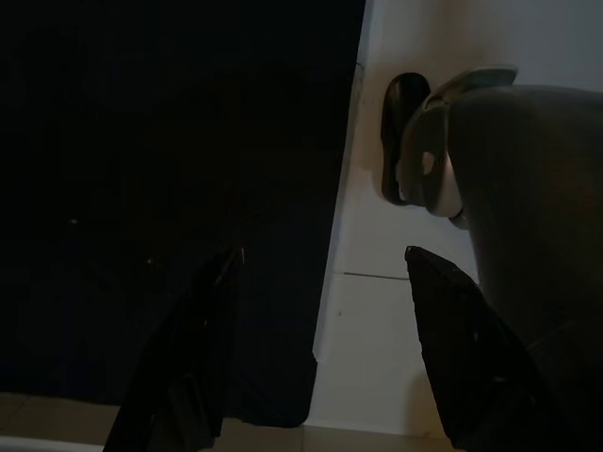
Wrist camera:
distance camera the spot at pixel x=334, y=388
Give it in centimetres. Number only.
75
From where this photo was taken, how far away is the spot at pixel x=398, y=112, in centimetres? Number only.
56
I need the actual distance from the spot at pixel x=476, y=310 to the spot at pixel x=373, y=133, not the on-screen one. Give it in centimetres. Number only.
55
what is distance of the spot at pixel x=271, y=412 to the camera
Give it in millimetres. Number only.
750
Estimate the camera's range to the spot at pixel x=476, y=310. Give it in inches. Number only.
3
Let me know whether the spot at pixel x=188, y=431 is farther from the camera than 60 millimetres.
yes
